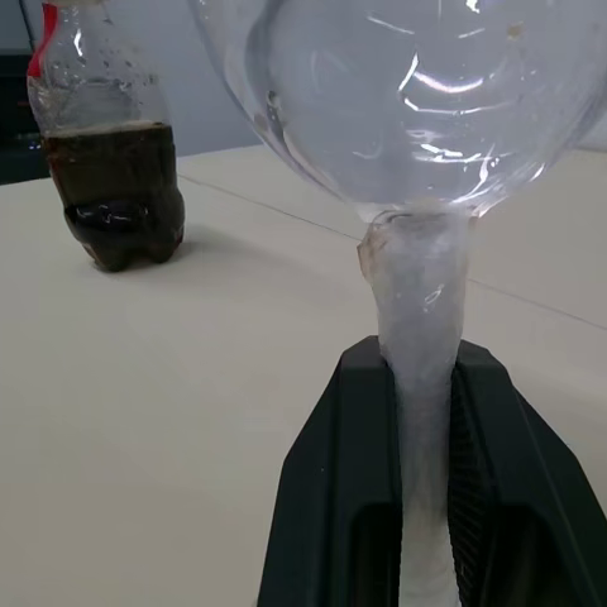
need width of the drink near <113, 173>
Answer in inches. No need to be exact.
approx. 3 inches
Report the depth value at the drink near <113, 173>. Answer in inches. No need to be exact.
approx. 12 inches
